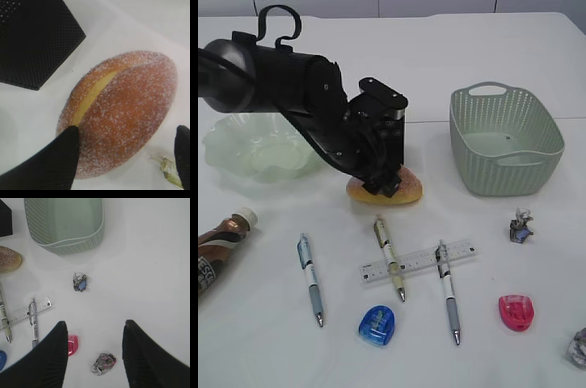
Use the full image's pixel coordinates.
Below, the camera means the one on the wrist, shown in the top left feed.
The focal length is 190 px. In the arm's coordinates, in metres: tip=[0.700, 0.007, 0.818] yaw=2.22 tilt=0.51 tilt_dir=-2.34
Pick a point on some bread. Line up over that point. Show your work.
Bread: at (123, 115)
Going straight down, the gripper lands at: (127, 139)
Gap right in the picture ≈ -0.001 m
Gap up in the picture ≈ 0.015 m
Picture right, in the arm's axes = (cos(yaw), sin(yaw)) = (cos(2.22), sin(2.22)) = (-0.605, 0.797)
Picture up, in the arm's axes = (-sin(yaw), cos(yaw)) = (-0.797, -0.605)
Move = gap right × picture right + gap up × picture up = -0.001 × (-0.605, 0.797) + 0.015 × (-0.797, -0.605) = (-0.011, -0.010) m
Target = tip + move = (0.700, 0.007) + (-0.011, -0.010) = (0.689, -0.003) m
Distance to move = √((-0.011)² + (-0.010)²) = 0.015 m
Lined up to begin with (within 0.02 m)? 0.015 < 0.02, so yes
